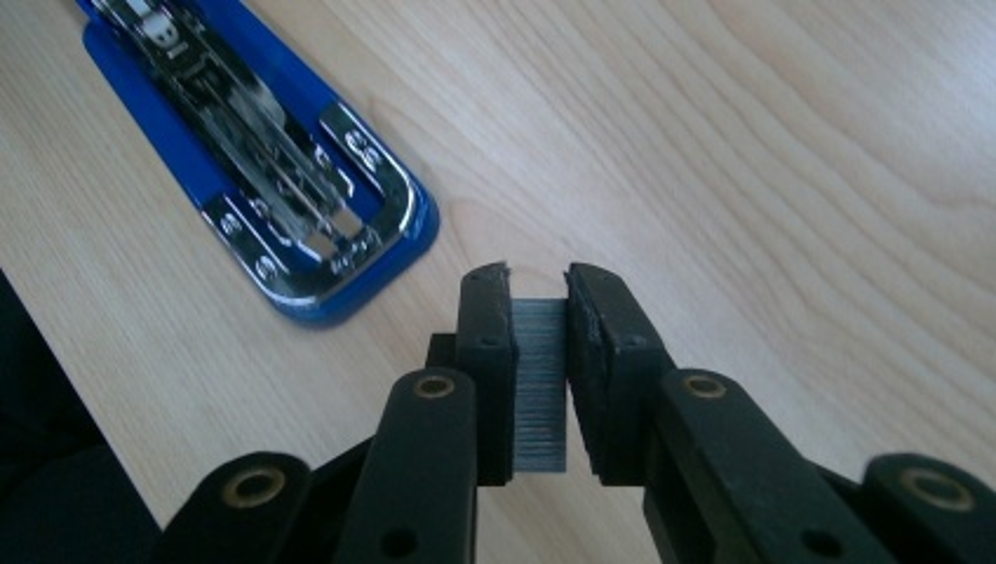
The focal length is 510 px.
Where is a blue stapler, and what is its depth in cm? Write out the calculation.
Position in the image: (308, 198)
Opposite edges: (182, 185), (312, 73)
Apparent size = √((312 − 182)² + (185 − 73)²) = 172 px
Physical size ≈ 5.3 cm
Depth = focal length × physical size ÷ apparent size = 510 × 5.3 ÷ 172 = 15.7 cm
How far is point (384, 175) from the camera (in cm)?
15.2
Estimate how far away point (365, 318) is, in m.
0.157
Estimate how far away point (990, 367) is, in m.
0.149
